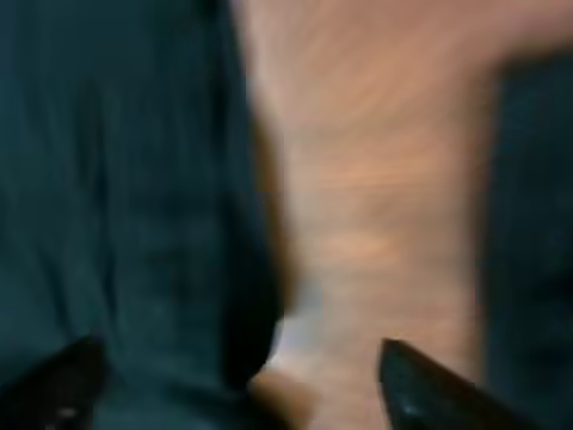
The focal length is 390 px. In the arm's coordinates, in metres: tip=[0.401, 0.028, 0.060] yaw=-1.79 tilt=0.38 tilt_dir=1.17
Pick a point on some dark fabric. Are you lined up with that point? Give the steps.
Dark fabric: at (63, 226)
Spot straight below the gripper: (308, 240)
Offset right in the picture ≈ -0.134 m
Offset up in the picture ≈ -0.015 m, ignoring height (the point only appears above the landing spot because of the viewpoint)
Picture right, in the arm's axes = (cos(yaw), sin(yaw)) = (cos(-1.79), sin(-1.79)) = (-0.217, -0.976)
Picture up, in the arm's axes = (-sin(yaw), cos(yaw)) = (0.976, -0.217)
Move = offset right × picture right + offset up × picture up = -0.134 × (-0.217, -0.976) + (-0.015) × (0.976, -0.217) = (0.014, 0.134) m
Target = tip + move = (0.401, 0.028) + (0.014, 0.134) = (0.415, 0.162) m
Distance to move = √(0.014² + 0.134²) = 0.135 m
Lined up (within 0.02 m)? 0.135 ≥ 0.02, so no
